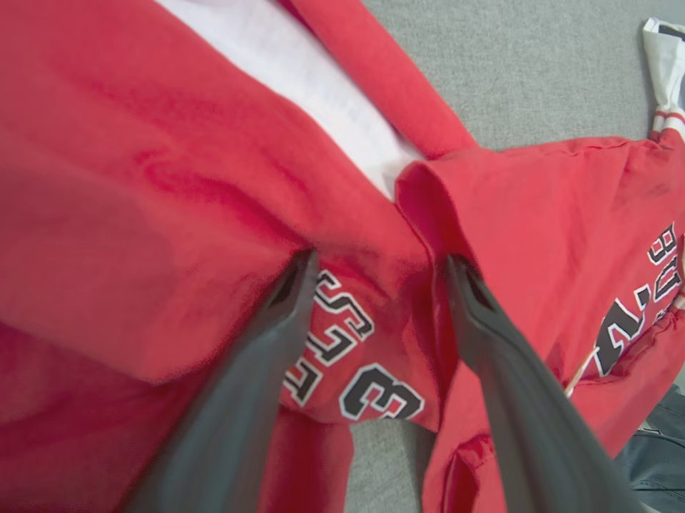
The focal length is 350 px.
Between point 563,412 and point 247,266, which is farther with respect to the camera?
point 247,266

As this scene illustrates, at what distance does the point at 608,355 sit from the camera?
196mm

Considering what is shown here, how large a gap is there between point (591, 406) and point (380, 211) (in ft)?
0.550

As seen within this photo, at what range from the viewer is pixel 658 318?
238 mm

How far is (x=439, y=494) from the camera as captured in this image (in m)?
0.128

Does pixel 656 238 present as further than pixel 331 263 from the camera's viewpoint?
Yes

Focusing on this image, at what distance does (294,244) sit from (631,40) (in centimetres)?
29.3

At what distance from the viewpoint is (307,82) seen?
9.5cm

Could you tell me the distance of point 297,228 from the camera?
92 millimetres

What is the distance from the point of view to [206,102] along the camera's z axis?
83mm

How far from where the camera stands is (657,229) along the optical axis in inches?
8.89

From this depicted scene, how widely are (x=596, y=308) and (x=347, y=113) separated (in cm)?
17.9

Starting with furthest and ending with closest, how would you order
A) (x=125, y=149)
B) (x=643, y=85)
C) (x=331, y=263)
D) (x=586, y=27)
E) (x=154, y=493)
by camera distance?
(x=643, y=85)
(x=586, y=27)
(x=331, y=263)
(x=125, y=149)
(x=154, y=493)

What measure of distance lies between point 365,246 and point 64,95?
7.5 centimetres

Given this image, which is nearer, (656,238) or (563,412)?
(563,412)

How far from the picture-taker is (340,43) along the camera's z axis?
96 millimetres

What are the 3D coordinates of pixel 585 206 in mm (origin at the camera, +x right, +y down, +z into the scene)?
(118, -24, 158)

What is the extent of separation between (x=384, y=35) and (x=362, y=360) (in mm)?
95

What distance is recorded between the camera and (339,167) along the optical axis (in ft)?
0.305

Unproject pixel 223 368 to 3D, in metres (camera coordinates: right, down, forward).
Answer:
(-0.023, 0.022, 0.069)

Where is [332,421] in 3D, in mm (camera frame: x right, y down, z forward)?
(-3, 46, 98)

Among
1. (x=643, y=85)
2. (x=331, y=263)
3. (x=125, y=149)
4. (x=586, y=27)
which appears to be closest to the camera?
(x=125, y=149)
